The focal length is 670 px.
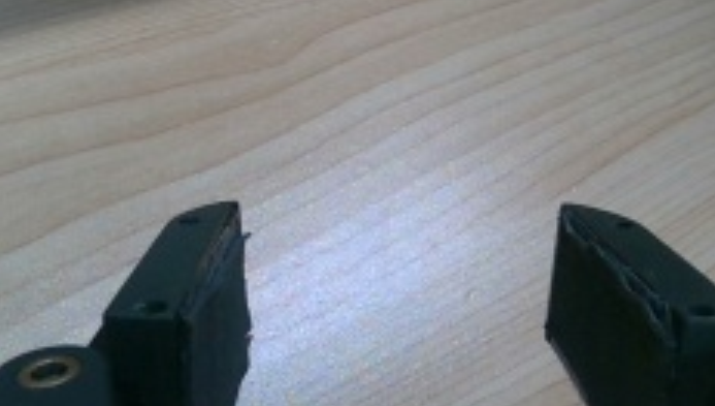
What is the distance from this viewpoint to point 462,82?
20.3 centimetres

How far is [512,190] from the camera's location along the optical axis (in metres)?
0.18

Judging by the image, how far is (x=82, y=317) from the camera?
0.14 meters

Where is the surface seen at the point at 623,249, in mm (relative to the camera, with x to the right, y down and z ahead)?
(36, 6, 92)

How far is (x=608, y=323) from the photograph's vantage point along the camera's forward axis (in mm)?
90

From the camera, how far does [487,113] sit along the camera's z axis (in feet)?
0.65

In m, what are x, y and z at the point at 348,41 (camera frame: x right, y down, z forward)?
(-0.003, -0.046, 0.199)

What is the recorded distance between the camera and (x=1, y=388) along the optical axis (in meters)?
0.07

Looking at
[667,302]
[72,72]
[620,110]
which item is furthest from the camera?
[620,110]

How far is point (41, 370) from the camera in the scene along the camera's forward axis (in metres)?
0.07

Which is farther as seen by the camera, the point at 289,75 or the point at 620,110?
the point at 620,110

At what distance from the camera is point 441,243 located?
0.17 meters

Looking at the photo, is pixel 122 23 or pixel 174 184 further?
pixel 122 23

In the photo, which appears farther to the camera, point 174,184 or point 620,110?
point 620,110

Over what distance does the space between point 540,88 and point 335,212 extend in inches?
3.33

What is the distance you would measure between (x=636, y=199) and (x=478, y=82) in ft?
0.19

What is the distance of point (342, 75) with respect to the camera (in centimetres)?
19.1

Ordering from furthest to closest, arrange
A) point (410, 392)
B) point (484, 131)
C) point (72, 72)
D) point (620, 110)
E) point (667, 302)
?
1. point (620, 110)
2. point (484, 131)
3. point (72, 72)
4. point (410, 392)
5. point (667, 302)

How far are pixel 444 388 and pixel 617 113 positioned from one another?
0.12 m

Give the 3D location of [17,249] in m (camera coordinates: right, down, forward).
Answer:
(-0.071, 0.010, 0.139)

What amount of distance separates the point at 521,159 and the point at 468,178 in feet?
0.06

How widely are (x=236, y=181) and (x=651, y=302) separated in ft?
0.35

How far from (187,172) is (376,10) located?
8.4cm
